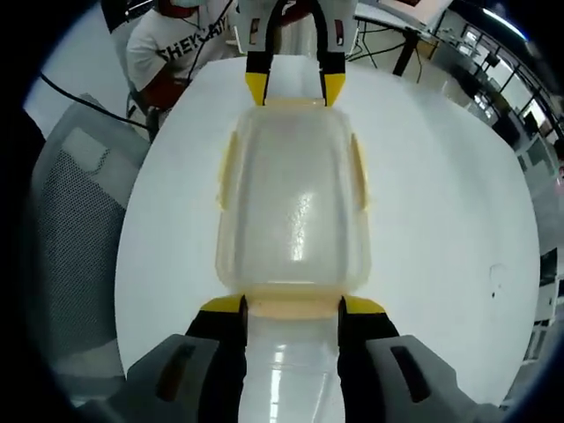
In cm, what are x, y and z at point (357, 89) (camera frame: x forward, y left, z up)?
(26.7, -12.3, 22.6)

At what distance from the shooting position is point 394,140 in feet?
0.745

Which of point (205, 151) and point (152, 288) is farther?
point (205, 151)

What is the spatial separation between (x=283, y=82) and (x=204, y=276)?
0.317 metres

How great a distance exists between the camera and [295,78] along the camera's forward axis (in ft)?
0.891

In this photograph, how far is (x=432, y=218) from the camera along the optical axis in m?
0.189

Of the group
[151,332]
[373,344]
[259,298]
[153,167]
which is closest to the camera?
[373,344]

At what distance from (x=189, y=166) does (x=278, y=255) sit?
0.160 m

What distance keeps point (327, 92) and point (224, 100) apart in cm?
18.5

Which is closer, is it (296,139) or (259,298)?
(259,298)

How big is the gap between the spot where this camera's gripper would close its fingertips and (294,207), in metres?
0.070

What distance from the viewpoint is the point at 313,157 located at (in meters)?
0.180

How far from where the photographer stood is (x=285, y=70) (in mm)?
283

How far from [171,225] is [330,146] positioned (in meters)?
0.195

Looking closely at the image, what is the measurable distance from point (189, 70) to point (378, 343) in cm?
73.8

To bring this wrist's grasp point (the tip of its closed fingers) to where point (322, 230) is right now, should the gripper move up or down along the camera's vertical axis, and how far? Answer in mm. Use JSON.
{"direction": "up", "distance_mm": 42}

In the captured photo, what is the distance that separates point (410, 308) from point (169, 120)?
436 millimetres

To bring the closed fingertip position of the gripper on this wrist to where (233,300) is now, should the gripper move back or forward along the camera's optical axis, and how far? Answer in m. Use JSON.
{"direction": "back", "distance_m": 0.034}

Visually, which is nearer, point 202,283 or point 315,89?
point 202,283

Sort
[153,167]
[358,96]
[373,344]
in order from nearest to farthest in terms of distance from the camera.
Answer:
1. [373,344]
2. [153,167]
3. [358,96]

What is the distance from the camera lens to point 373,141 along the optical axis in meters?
0.224

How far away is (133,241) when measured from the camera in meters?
0.174

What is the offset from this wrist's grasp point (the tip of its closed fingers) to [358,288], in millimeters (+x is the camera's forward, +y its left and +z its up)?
(34, -55, -16)

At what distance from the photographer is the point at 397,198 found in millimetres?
197

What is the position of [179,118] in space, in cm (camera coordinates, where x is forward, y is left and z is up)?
(24.0, 18.0, 15.8)

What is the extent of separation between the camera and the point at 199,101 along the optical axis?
252 millimetres

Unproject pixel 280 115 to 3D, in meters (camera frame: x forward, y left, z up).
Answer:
(0.198, 0.010, 0.115)
